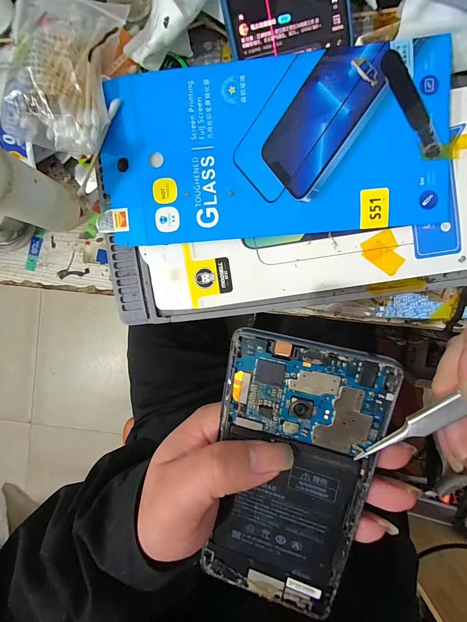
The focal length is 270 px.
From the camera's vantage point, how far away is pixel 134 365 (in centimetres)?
46.7

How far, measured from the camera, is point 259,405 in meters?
0.138

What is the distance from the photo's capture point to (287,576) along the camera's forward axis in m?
0.155

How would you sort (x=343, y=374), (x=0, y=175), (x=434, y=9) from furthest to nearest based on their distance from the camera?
(x=434, y=9)
(x=0, y=175)
(x=343, y=374)

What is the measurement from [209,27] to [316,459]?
0.292 meters

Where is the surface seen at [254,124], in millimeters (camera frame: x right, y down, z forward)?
(14, -126, 181)

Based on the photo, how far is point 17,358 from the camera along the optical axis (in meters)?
1.040

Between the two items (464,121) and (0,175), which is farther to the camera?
(464,121)

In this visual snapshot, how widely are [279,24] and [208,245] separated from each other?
0.151m

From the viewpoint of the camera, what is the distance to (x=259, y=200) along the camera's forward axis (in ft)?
0.607

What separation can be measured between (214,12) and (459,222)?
0.223 meters

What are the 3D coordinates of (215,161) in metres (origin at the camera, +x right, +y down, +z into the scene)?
(-0.012, -0.103, 0.184)

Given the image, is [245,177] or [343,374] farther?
[245,177]

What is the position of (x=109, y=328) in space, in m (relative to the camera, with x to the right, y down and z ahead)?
(-0.446, 0.060, 0.984)

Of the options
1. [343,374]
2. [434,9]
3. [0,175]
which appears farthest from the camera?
[434,9]

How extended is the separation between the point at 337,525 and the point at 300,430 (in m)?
0.054

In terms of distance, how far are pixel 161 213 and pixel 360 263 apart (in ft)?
0.471

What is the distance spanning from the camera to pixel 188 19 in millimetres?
168

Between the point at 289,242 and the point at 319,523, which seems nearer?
the point at 319,523

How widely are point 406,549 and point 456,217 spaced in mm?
361

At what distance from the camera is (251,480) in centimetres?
12.7

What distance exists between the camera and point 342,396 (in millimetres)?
126

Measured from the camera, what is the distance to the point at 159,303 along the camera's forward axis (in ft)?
0.666
